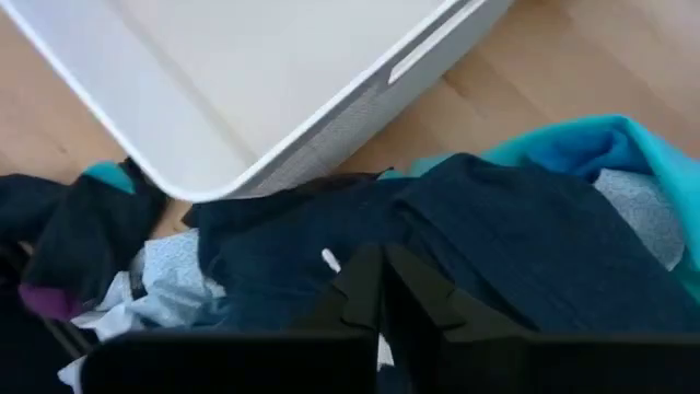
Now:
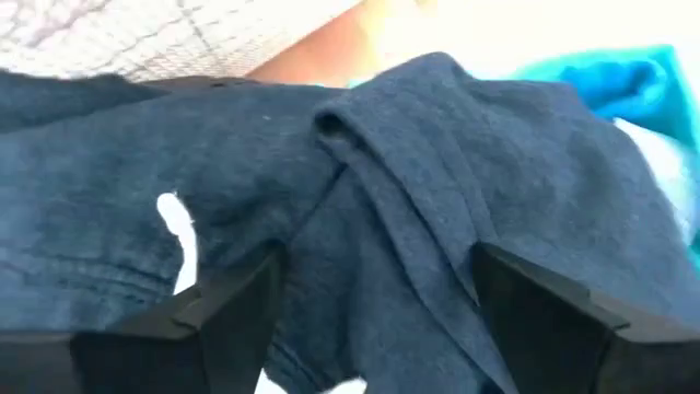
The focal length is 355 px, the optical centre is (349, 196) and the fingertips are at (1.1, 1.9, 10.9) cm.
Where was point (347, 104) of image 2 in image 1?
[407, 195]
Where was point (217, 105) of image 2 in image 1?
[339, 201]
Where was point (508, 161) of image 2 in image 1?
[502, 215]
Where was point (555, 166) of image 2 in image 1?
[536, 213]
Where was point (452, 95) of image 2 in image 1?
[464, 183]
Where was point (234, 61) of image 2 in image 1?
[332, 160]
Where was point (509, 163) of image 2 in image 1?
[502, 216]
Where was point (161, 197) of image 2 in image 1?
[323, 251]
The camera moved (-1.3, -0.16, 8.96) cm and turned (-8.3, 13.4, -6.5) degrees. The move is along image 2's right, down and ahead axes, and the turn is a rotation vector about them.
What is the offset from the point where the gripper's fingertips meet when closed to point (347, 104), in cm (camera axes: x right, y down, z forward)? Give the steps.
In image 1: (407, 195)
Lens distortion: small
Corrected for the turn = (407, 195) rotated by (8.3, -13.4, 6.5) degrees = (326, 145)
Shift in y = 145 - 104 = 41 px
Pixels from centre = 145 - 196 = -51 px
Depth = (focal length * move down - pixels from centre * move ahead) / shift = (355 * (-0.16) - (-51) * 8.96) / 41 = (-56.8 - (-456.96)) / 41 = 400.16 / 41 = 9.8 cm
Right of the camera = (x - centre x) * depth / focal length = (347 - 349) * 9.8 / 355 = -0.1 cm
Down from the camera = (y - centre y) * depth / focal length = (104 - 196) * 9.8 / 355 = -2.5 cm
From the fingertips = (right, down, depth) - fingertips = (-0.1, -2.5, 9.8) - (1.1, 1.9, 10.9) = (-1.2, -4.4, -1.1) cm
Between the fingers? no
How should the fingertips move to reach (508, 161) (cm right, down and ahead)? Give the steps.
In image 1: (502, 215)
Lens distortion: small
Corrected for the turn = (502, 215) rotated by (8.3, -13.4, 6.5) degrees = (411, 175)
Shift in x = 411 - 508 = -97 px
Pixels from centre = 411 - 349 = 62 px
Depth = (focal length * move right - pixels from centre * move ahead) / shift = (355 * (-1.3) - 62 * 8.96) / (-97) = (-461.5 - 555.52) / (-97) = -1017.02 / (-97) = 10.5 cm
Right of the camera = (x - centre x) * depth / focal length = (508 - 349) * 10.5 / 355 = 4.7 cm
Down from the camera = (y - centre y) * depth / focal length = (161 - 196) * 10.5 / 355 = -1.0 cm
From the fingertips = (right, down, depth) - fingertips = (4.7, -1.0, 10.5) - (1.1, 1.9, 10.9) = (3.6, -2.9, -0.4) cm
Between the fingers? no
